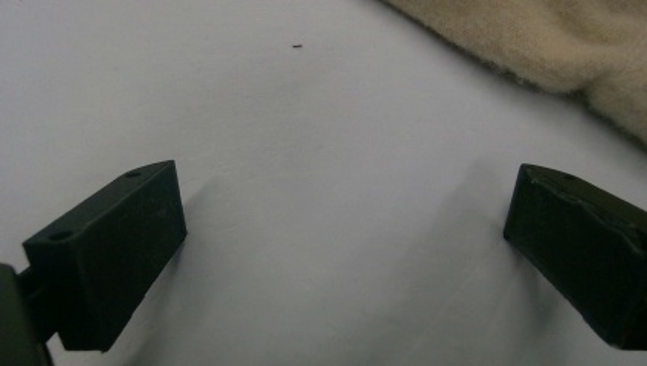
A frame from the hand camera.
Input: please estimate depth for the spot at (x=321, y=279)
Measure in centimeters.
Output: 9.2 cm
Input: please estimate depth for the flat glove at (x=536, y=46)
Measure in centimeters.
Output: 11.9 cm
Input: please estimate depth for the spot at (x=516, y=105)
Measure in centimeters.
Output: 11.8 cm
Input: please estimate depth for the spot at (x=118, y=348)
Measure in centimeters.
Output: 8.3 cm
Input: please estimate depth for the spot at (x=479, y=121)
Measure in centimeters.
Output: 11.5 cm
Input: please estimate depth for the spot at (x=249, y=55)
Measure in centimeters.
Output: 12.5 cm
